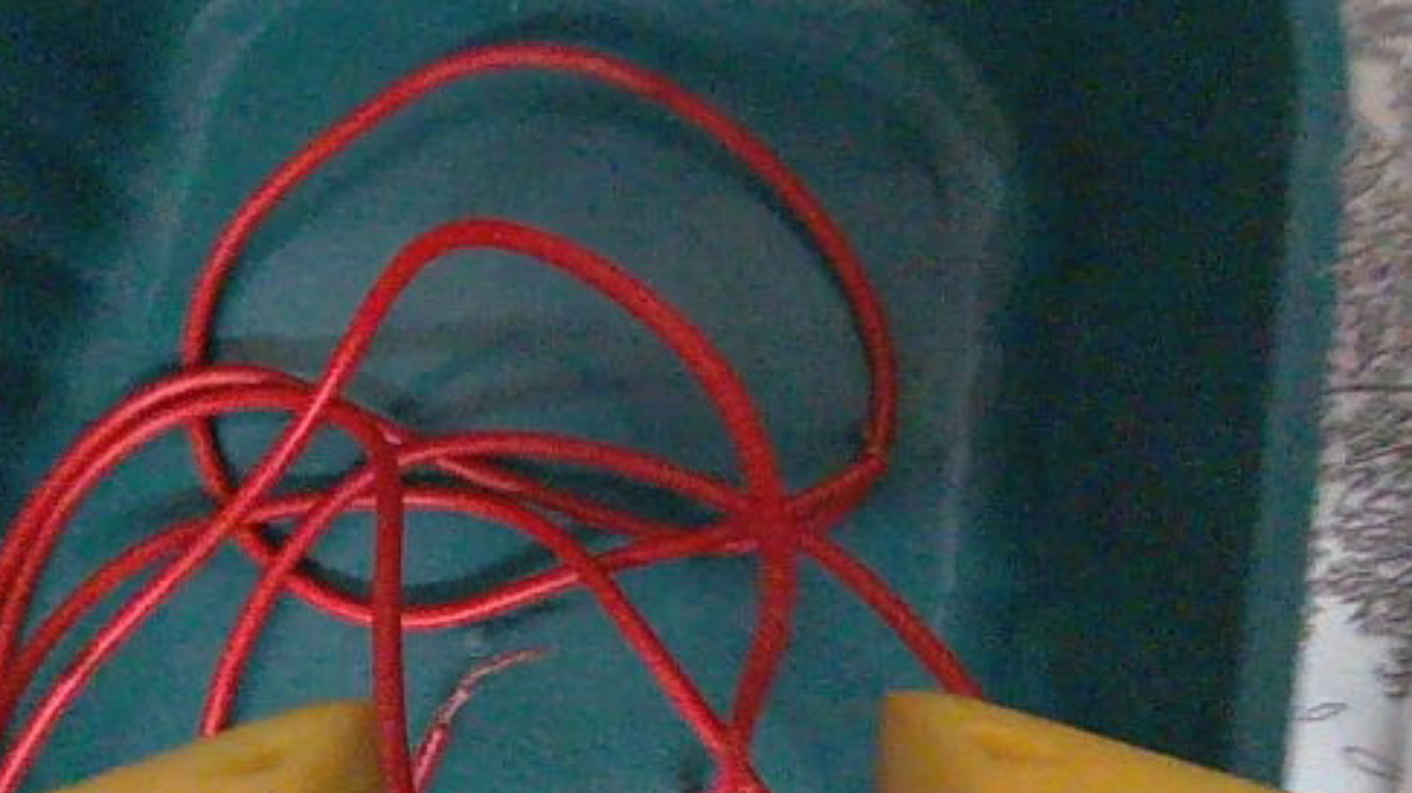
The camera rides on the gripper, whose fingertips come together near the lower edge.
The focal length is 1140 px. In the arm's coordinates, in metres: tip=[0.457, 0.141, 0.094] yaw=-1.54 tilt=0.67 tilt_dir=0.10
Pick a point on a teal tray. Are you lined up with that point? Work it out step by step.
Teal tray: at (1134, 210)
Going straight down, the gripper lands at: (654, 689)
Gap right in the image ≈ 0.063 m
Gap up in the image ≈ 0.059 m
Image right, in the arm's axes = (cos(yaw), sin(yaw)) = (cos(-1.54), sin(-1.54)) = (0.031, -1.000)
Image up, in the arm's axes = (-sin(yaw), cos(yaw)) = (1.000, 0.031)
Move = gap right · image right + gap up · image up = 0.063 · (0.031, -1.000) + 0.059 · (1.000, 0.031) = (0.061, -0.061) m
Target = tip + move = (0.457, 0.141) + (0.061, -0.061) = (0.518, 0.080) m
Distance to move = √(0.061² + (-0.061)²) = 0.086 m
Lined up (within 0.02 m)? 0.086 ≥ 0.02, so no
